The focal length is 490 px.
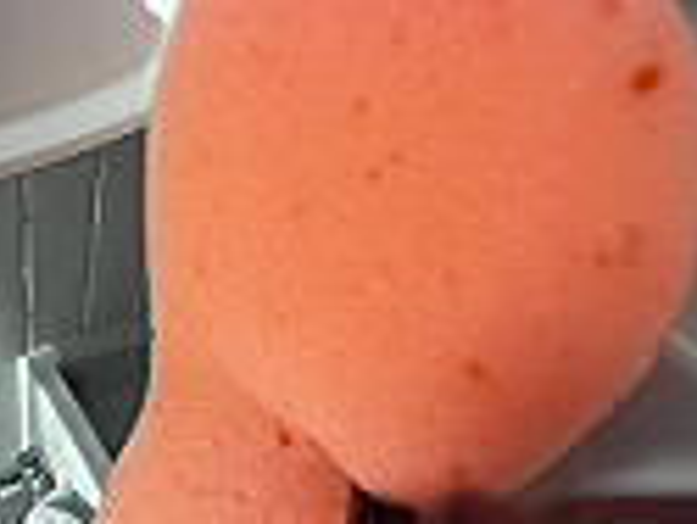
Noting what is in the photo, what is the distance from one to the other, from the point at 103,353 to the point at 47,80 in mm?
658

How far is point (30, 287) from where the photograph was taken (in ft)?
1.949

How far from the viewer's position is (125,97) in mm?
185

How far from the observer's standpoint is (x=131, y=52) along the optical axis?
18.3cm

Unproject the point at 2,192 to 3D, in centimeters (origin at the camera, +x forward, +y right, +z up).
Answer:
(49.2, -37.0, 7.5)

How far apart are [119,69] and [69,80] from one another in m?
0.019

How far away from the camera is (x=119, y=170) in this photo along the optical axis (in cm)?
57.7

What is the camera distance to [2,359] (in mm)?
635

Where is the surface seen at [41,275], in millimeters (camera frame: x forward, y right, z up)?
(596, -395, -18)

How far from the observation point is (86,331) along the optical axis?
2.354 feet

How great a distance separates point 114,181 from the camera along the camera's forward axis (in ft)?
1.910

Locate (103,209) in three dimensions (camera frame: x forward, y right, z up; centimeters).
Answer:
(59.6, -31.2, 6.8)

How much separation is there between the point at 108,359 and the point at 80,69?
684 millimetres

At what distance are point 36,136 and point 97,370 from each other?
0.679 m

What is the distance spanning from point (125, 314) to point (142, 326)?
0.046 meters

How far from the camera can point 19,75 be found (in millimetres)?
170

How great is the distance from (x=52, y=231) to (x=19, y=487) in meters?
0.416

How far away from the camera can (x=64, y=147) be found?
178 mm
